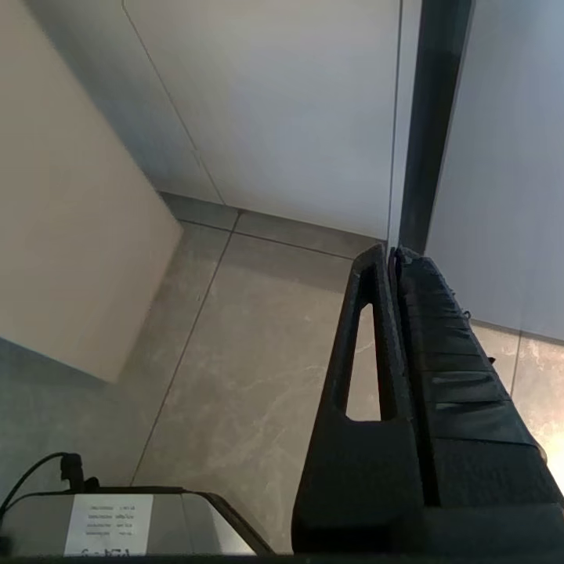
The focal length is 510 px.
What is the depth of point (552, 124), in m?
0.447
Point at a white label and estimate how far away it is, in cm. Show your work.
Position in the image: (111, 515)
Endpoints: (69, 525), (149, 525)
Span in the image = 149 − 69 = 80 px
Real span ≈ 9.5 cm
Distance = focal length × real span ÷ span in the image = 510 × 9.5 ÷ 80 = 60.6 cm
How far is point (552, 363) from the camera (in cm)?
89.4
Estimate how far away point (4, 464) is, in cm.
87.8
